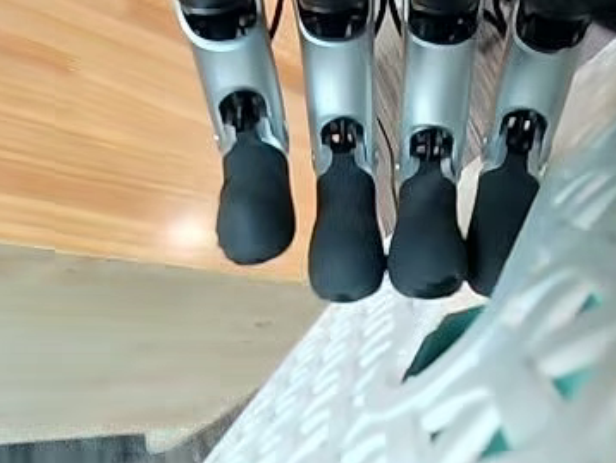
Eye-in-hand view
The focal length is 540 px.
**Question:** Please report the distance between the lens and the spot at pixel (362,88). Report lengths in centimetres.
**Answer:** ~12.6 cm

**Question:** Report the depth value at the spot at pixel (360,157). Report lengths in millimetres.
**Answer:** ~135 mm

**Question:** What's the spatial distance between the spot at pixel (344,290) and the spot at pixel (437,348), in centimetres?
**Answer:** ~3.3 cm

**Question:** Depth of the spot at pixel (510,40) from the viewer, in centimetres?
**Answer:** ~12.6 cm

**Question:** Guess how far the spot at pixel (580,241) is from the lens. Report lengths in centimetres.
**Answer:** ~10.7 cm

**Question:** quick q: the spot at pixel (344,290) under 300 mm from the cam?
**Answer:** yes

